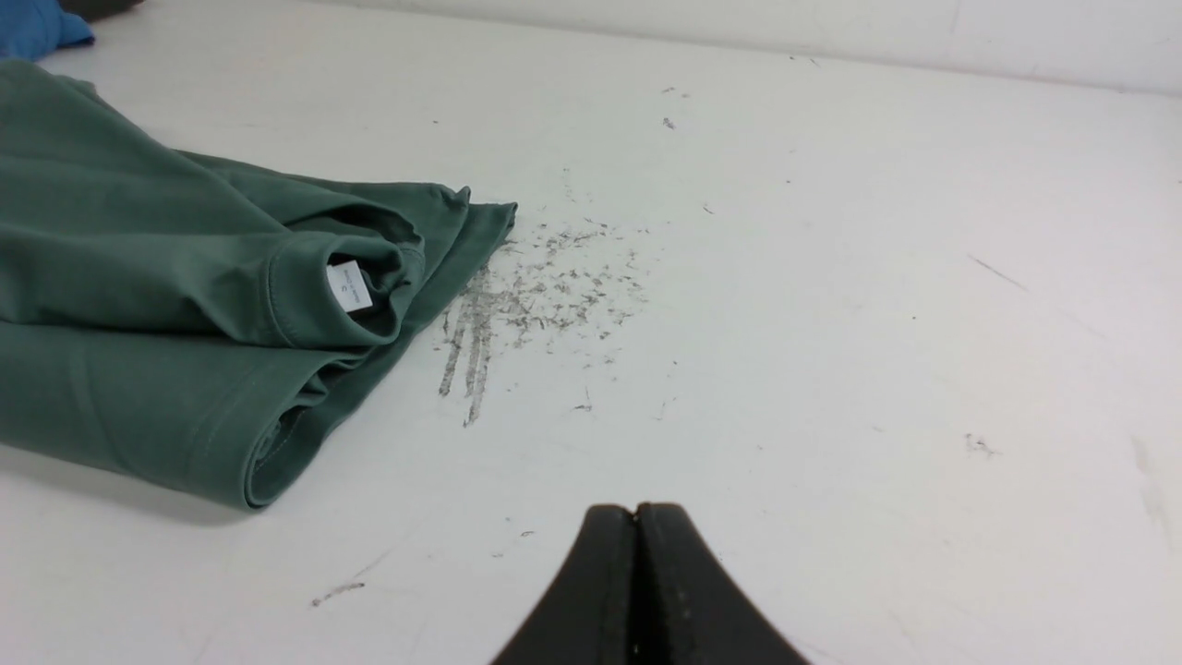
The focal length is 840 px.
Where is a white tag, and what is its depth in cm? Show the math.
Pixel: (348, 284)
Edges: (340, 264), (356, 310)
Span in pixels = √((356 − 340)² + (310 − 264)²) = 49 px
True span ≈ 2.0 cm
Distance from the camera = focal length × true span ÷ span in pixels = 840 × 2.0 ÷ 49 = 34.3 cm
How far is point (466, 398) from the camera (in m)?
0.352
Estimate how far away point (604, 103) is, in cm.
63.0
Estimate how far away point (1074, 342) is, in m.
0.410
